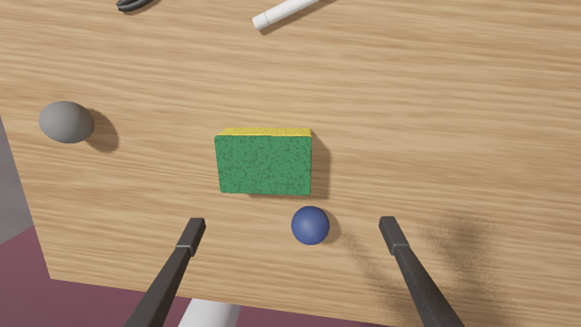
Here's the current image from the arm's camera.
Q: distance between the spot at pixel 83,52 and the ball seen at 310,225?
28.6 cm
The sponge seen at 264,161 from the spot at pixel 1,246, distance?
218.1 cm
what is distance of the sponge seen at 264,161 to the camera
23.9 cm
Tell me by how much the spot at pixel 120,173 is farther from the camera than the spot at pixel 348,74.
5.6 cm
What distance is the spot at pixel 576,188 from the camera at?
26.8 cm
